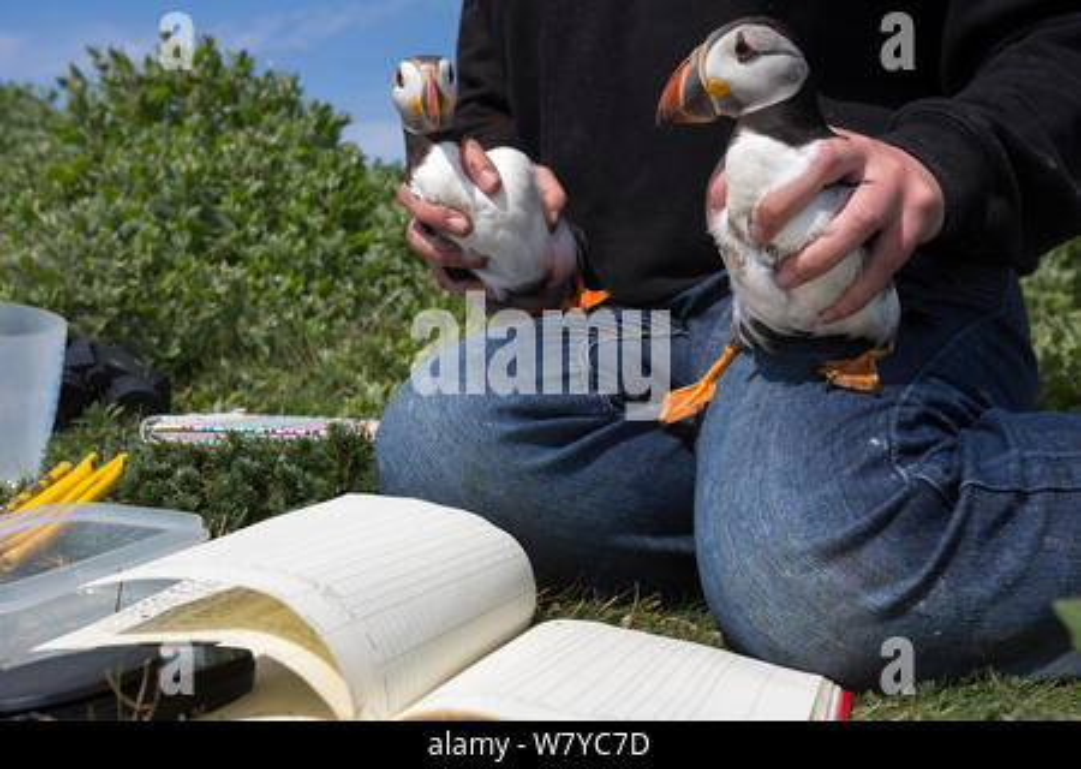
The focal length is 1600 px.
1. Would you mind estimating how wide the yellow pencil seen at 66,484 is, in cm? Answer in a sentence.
The yellow pencil seen at 66,484 is roughly 0.7cm across.
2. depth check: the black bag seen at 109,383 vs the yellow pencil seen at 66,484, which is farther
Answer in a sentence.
In terms of distance to the camera, between the black bag seen at 109,383 and the yellow pencil seen at 66,484 the larger belongs to the black bag.
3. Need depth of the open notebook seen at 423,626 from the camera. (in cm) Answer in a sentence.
The distance from the camera to the open notebook seen at 423,626 is 73.3cm.
